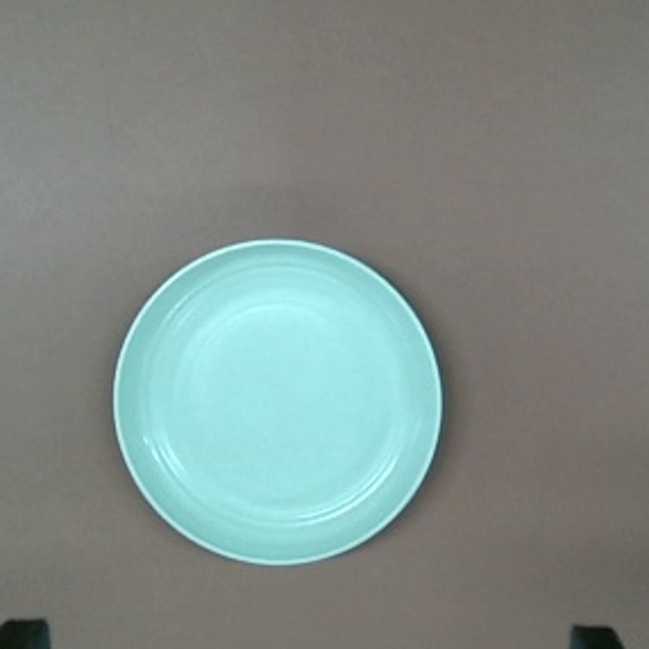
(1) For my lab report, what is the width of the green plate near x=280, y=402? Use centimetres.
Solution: 20.1
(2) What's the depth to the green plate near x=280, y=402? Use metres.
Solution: 0.552
